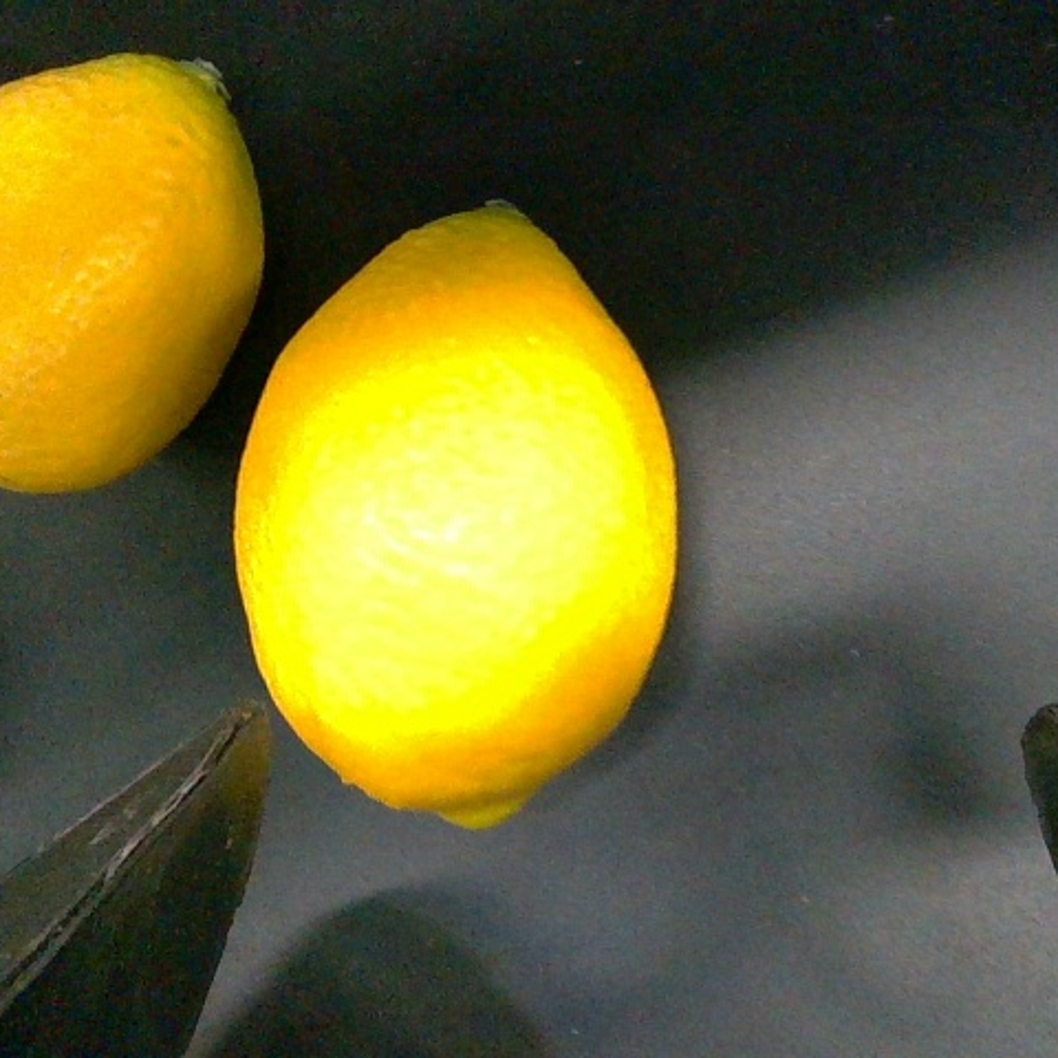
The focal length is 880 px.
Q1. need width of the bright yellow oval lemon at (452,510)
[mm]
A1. Around 67 mm across.

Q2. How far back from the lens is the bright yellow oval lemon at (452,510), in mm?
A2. It's 104 mm away.

